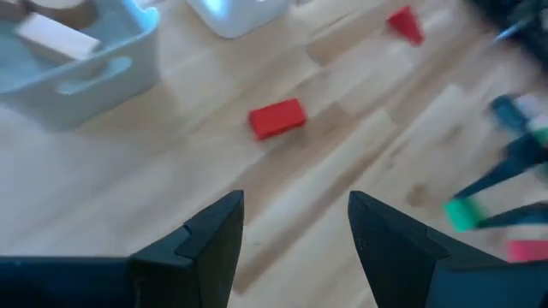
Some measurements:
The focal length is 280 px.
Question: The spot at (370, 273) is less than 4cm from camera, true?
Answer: no

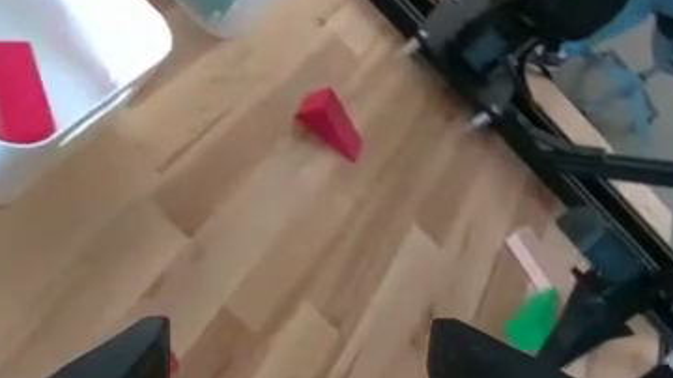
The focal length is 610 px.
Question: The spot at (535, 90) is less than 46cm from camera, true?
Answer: no

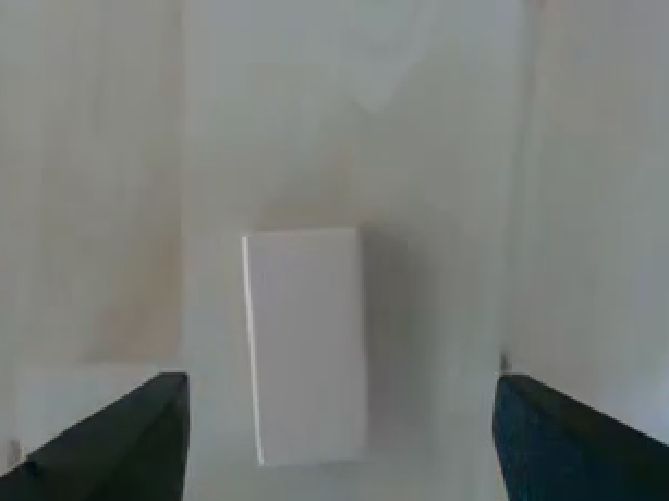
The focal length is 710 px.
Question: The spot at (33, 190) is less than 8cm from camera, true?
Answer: no

